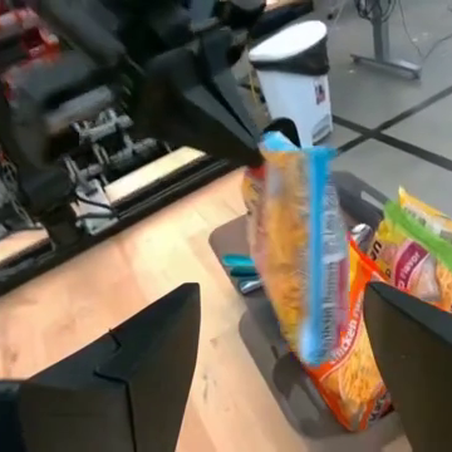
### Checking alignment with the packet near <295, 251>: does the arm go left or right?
right

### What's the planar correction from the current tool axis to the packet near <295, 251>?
1.8 cm to the right, then 3.1 cm down

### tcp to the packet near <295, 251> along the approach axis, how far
around 10.3 cm

